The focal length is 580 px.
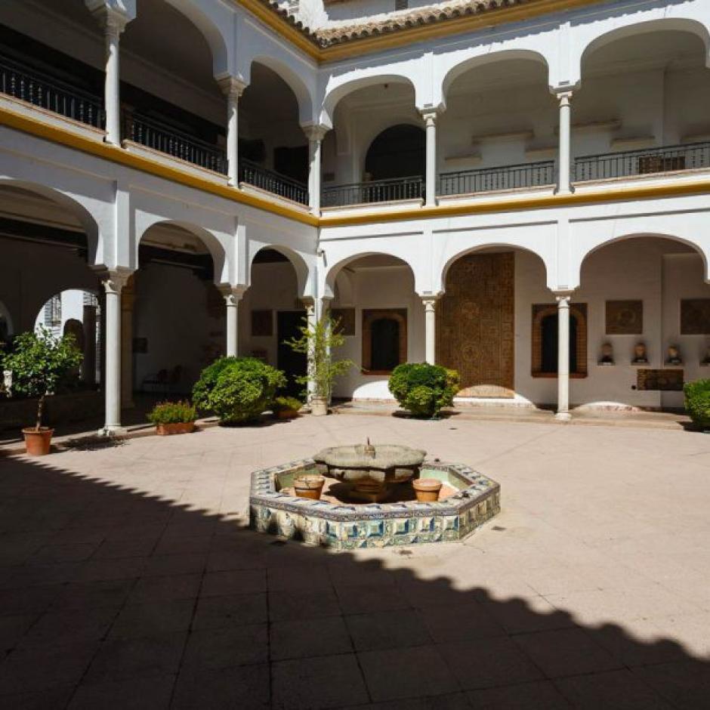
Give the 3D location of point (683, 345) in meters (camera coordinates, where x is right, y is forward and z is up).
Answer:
(8.16, 14.31, 0.23)

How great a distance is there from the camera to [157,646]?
3.13m

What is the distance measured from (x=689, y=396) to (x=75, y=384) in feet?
40.5

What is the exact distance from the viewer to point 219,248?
1250 cm

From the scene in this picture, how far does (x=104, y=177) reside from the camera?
984cm

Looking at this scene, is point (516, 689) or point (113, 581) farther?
point (113, 581)

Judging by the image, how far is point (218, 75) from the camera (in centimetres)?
1231

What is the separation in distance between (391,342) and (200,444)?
8.65 metres

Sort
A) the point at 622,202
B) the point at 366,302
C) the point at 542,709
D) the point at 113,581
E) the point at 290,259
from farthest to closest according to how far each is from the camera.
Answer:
the point at 366,302 > the point at 290,259 > the point at 622,202 > the point at 113,581 > the point at 542,709

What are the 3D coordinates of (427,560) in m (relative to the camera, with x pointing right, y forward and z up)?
(0.56, 4.45, -1.59)

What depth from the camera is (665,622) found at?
3420 millimetres

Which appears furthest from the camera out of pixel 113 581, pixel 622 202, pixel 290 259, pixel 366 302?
pixel 366 302

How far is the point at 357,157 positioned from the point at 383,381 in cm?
666

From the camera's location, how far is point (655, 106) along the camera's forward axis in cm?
1423

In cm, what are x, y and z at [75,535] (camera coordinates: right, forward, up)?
(-240, 496, -156)

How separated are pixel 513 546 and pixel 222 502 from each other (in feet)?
9.76

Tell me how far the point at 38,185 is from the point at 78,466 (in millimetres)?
4386

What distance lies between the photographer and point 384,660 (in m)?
3.01

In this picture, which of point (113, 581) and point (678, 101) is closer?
point (113, 581)

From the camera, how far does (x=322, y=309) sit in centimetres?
1552

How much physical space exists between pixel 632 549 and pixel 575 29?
1219cm

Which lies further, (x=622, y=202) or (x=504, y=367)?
(x=504, y=367)

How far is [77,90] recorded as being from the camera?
9.98 metres
